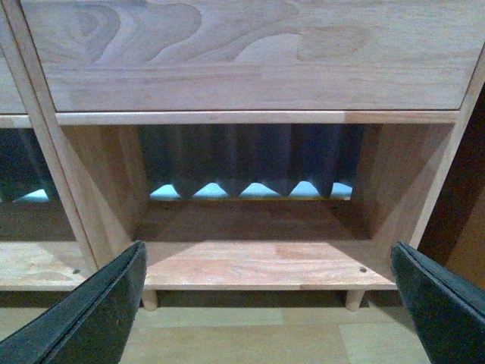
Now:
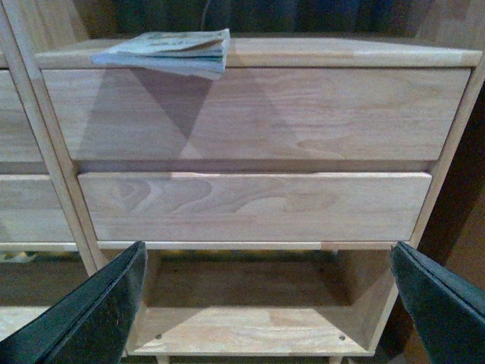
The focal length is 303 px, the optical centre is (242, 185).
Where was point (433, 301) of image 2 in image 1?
on the gripper
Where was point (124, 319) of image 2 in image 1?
on the gripper
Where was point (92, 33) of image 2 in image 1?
hidden
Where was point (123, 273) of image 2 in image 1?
on the gripper
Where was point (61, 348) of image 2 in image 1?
on the gripper
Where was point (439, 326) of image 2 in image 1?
on the gripper
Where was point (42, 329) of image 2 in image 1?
on the gripper
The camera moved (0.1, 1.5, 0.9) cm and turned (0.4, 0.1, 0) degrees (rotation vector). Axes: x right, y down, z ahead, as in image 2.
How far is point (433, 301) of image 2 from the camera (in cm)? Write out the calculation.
Same point in image 1: it moves with the camera, so can't triangulate
Depth by eye ≈ 8.1 cm
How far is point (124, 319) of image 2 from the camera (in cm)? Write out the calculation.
Same point in image 1: it moves with the camera, so can't triangulate
Depth by eye ≈ 8.5 cm
